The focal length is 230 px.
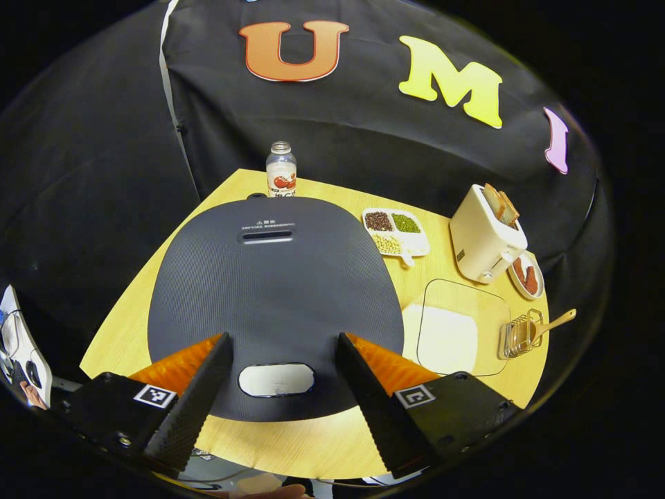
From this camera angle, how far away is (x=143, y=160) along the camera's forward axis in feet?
1.617

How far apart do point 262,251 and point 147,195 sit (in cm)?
76.5

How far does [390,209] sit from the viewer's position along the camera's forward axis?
0.521 metres

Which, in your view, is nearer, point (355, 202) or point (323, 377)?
point (323, 377)

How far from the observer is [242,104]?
0.496 meters

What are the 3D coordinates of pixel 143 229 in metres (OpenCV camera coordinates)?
(-0.713, -0.092, 0.613)

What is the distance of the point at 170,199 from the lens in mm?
693

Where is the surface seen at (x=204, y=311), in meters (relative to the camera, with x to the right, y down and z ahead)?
(-0.092, 0.053, 0.136)

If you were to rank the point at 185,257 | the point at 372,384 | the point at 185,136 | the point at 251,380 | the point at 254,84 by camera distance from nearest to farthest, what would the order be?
the point at 372,384 → the point at 251,380 → the point at 185,257 → the point at 254,84 → the point at 185,136

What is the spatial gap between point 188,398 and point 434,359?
35.1cm

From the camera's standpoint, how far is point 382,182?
63.4 cm

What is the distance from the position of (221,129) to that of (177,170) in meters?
0.279

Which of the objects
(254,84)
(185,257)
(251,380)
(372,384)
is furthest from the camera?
(254,84)

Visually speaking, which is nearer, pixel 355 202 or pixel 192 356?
pixel 192 356

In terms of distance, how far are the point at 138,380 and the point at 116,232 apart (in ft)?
2.663

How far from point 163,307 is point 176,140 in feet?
2.689

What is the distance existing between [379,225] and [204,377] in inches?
17.83

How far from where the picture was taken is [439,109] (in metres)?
0.427

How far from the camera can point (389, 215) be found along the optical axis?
0.496 metres

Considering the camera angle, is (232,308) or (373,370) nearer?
(373,370)

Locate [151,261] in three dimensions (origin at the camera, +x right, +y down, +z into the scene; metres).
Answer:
(-0.376, 0.030, 0.351)

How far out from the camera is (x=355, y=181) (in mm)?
648

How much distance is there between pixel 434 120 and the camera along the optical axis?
0.456m
